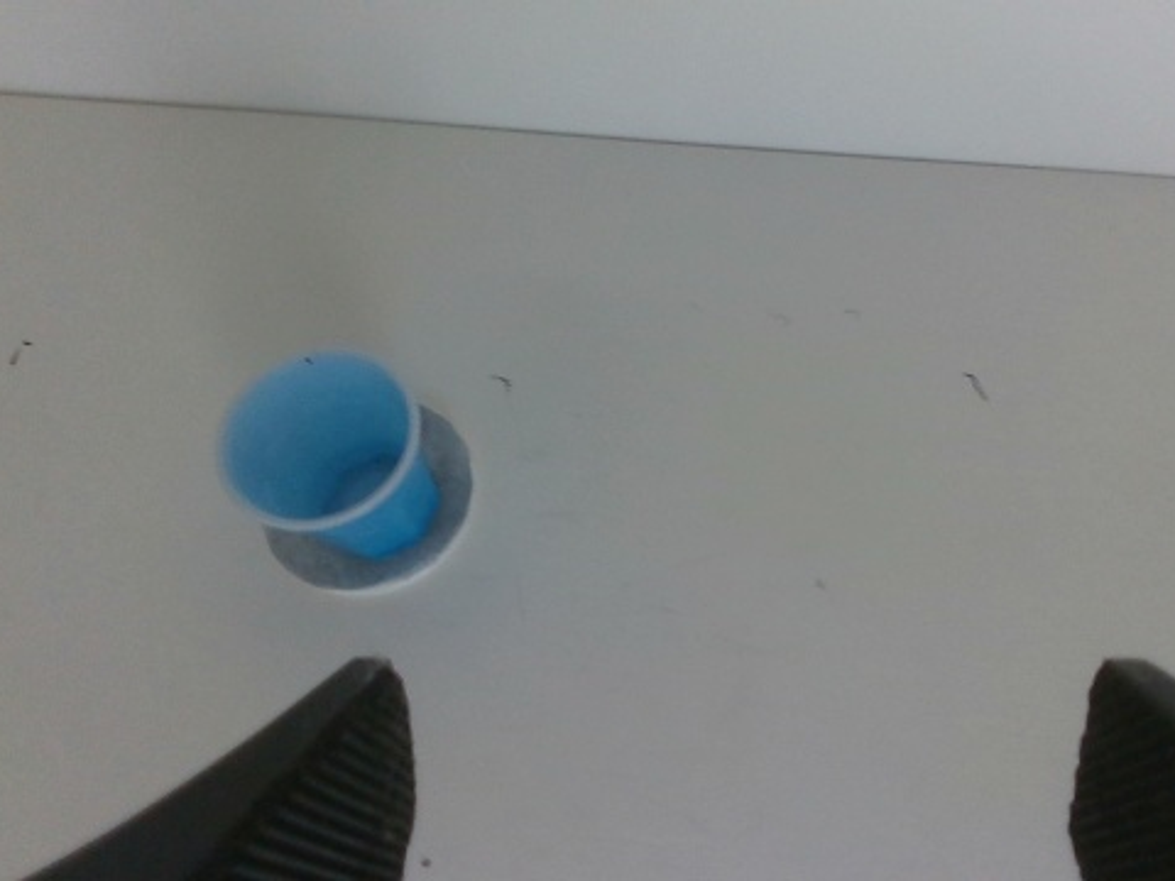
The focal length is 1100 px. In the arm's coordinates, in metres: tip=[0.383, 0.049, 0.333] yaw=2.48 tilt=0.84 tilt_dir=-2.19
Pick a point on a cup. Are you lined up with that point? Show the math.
Cup: pixel (326, 453)
Going straight down, the gripper lands: below the image
Offset right in the image: about -0.166 m
Offset up in the image: about 0.181 m
Image right, in the arm's axes = (cos(yaw), sin(yaw)) = (cos(2.48), sin(2.48)) = (-0.789, 0.614)
Image up, in the arm's axes = (-sin(yaw), cos(yaw)) = (-0.614, -0.789)
Move = offset right * image right + offset up * image up = -0.166 * (-0.789, 0.614) + 0.181 * (-0.614, -0.789) = (0.020, -0.245) m
New position = tip + move = (0.383, 0.049) + (0.020, -0.245) = (0.403, -0.196) m
Distance to move = sqrt(0.020^2 + (-0.245)^2) = 0.246 m
Lined up (within 0.02 m)? 0.246 >= 0.02, so no
